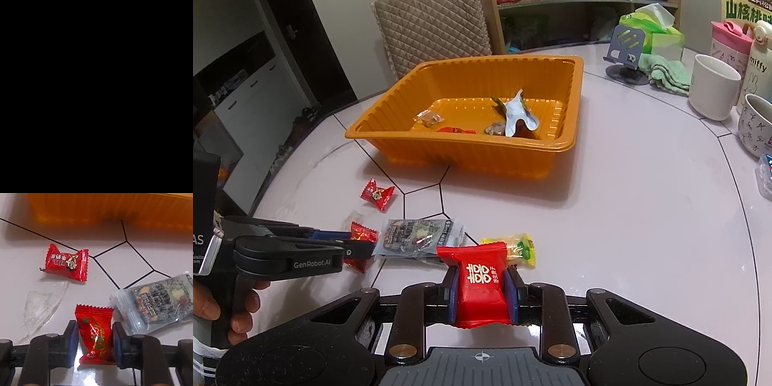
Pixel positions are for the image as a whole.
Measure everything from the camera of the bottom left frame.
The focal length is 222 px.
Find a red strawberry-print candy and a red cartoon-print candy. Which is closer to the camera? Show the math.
Red strawberry-print candy: pixel (96, 334), depth: about 14.7 cm
Red cartoon-print candy: pixel (66, 262), depth: about 19.4 cm
Depths: 14.7 < 19.4
Closer: red strawberry-print candy
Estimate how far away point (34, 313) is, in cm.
18.4
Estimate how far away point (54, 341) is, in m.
0.10
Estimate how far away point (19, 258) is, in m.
0.21
